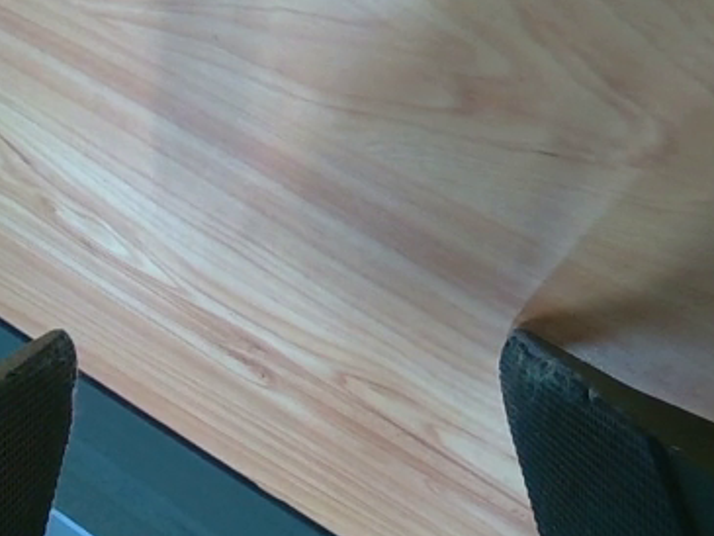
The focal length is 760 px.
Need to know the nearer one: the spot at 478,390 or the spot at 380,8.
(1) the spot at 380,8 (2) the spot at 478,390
1
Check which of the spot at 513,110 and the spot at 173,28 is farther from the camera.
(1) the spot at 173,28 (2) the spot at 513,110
1
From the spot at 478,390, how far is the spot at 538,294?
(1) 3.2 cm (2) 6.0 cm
1
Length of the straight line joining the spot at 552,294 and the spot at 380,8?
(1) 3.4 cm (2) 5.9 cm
2
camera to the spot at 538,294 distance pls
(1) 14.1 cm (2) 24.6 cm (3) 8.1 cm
1
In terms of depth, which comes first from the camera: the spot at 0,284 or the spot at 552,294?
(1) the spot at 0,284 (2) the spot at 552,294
2
